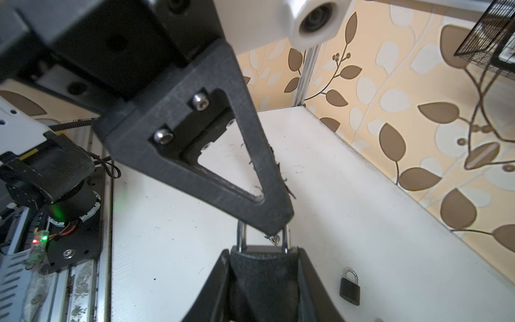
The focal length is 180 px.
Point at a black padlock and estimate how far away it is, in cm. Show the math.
Position in the image: (349, 289)
Endpoints: (340, 287), (359, 287)
Span in pixels = 359 - 340 = 19 px
Physical span ≈ 3.6 cm
Depth = focal length * physical span / span in pixels = 180 * 3.6 / 19 = 34.1 cm
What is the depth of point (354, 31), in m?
0.61
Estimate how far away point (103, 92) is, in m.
0.07
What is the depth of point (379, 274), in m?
0.36
